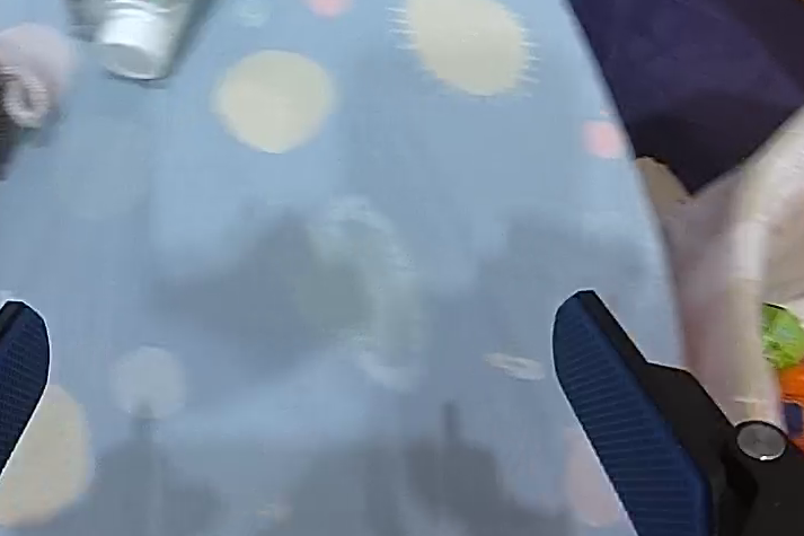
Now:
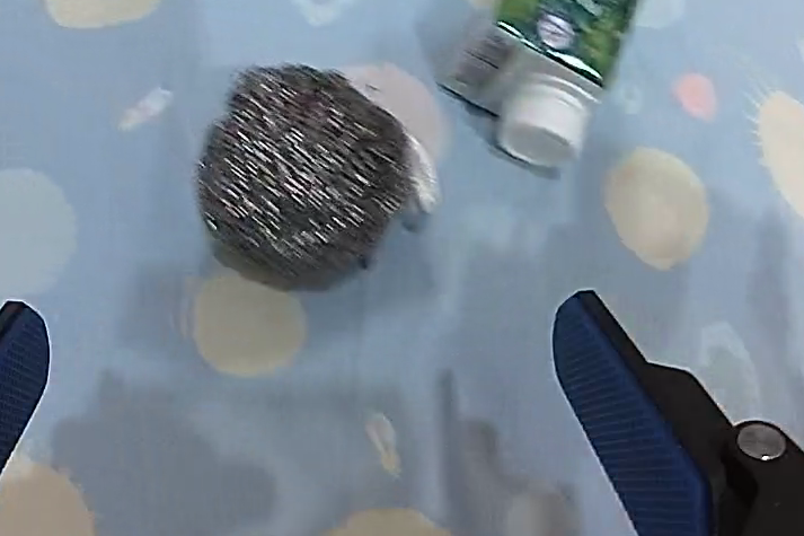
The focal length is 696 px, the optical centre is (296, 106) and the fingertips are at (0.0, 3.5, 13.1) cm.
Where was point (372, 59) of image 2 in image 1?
[19, 22]
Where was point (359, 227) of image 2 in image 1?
out of view
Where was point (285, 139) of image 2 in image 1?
out of view
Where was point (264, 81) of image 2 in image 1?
out of view
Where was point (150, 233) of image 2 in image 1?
out of view
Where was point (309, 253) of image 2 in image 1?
out of view
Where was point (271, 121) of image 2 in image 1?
out of view
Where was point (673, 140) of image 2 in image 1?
[299, 40]
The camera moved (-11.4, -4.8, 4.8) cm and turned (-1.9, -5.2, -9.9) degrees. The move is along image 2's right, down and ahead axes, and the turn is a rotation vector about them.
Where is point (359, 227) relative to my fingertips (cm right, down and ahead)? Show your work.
Same point in image 1: out of view, so can't triangulate
Estimated depth: about 17.3 cm
Right of the camera = (x - centre x) * depth / focal length = (359 - 296) * 17.3 / 696 = 1.6 cm
Down from the camera = (y - centre y) * depth / focal length = (227 - 106) * 17.3 / 696 = 3.0 cm
Offset = (right, down, depth) - fingertips = (1.6, 3.0, 17.3) - (0.0, 3.5, 13.1) = (1.6, -0.5, 4.2) cm
Between the fingers? no
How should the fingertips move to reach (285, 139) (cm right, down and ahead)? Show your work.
Same point in image 1: out of view, so can't triangulate
Estimated depth: about 17.4 cm
Right of the camera = (x - centre x) * depth / focal length = (285 - 296) * 17.4 / 696 = -0.3 cm
Down from the camera = (y - centre y) * depth / focal length = (139 - 106) * 17.4 / 696 = 0.8 cm
Offset = (right, down, depth) - fingertips = (-0.3, 0.8, 17.4) - (0.0, 3.5, 13.1) = (-0.3, -2.7, 4.3) cm
Between the fingers? no
